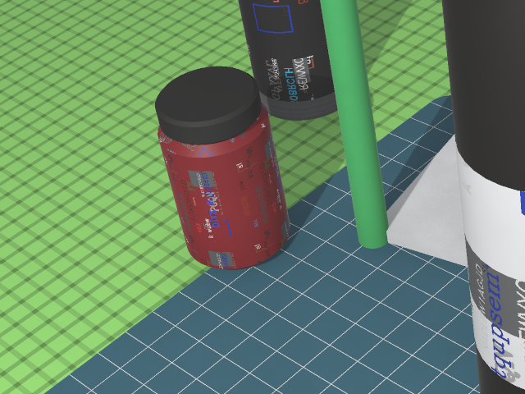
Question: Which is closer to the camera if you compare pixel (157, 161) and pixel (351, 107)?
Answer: pixel (351, 107)

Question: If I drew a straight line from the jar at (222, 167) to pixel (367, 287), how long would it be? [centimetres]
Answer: ~10 cm

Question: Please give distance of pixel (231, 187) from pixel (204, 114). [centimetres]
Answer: ~4 cm

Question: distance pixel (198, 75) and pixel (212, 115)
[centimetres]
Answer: ~4 cm

